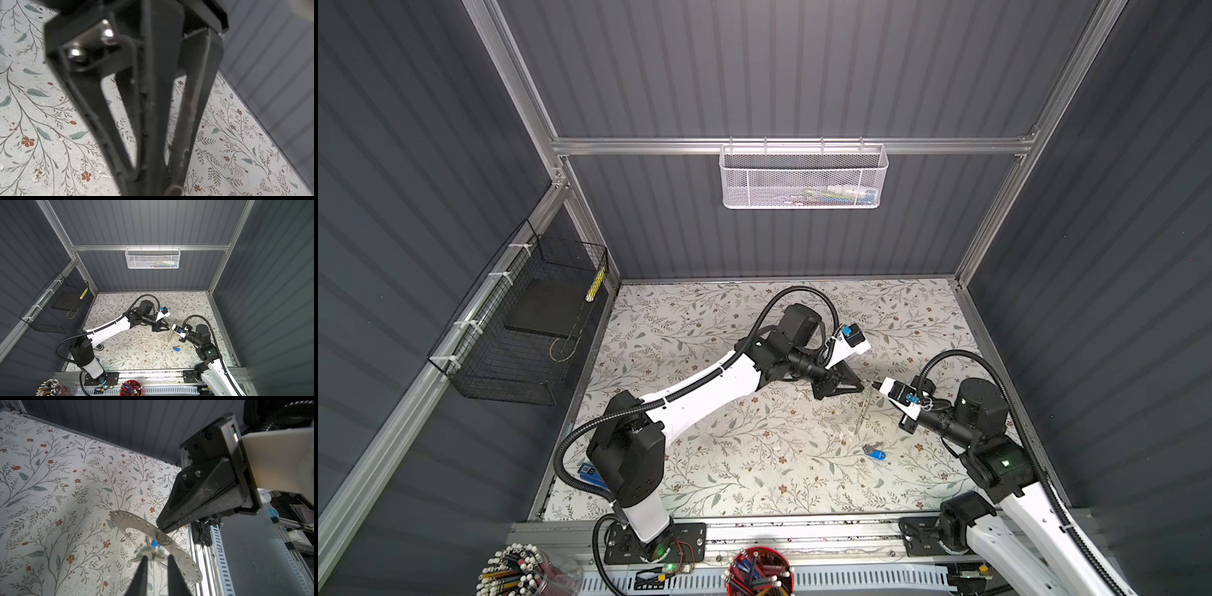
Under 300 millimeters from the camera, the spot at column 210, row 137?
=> no
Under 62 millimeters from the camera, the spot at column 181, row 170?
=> no
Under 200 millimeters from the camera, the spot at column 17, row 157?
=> no
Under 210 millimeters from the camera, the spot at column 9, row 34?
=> no
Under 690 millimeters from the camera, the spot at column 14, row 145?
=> yes
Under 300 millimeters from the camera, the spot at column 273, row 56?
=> no
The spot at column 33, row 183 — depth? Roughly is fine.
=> ~311 millimeters
